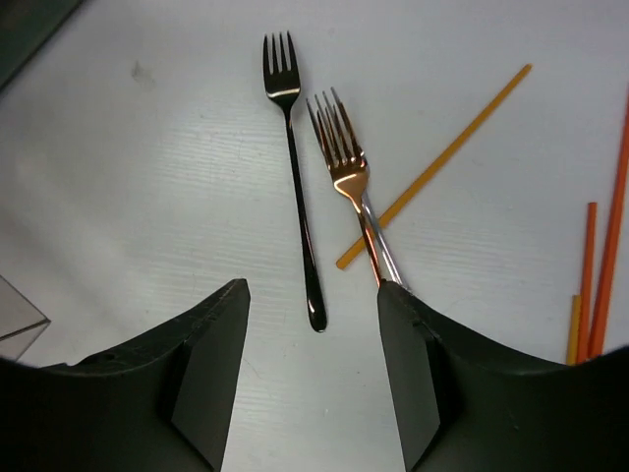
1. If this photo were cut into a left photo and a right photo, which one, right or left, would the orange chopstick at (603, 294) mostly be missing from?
left
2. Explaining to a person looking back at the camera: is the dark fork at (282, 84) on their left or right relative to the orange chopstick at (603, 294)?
right
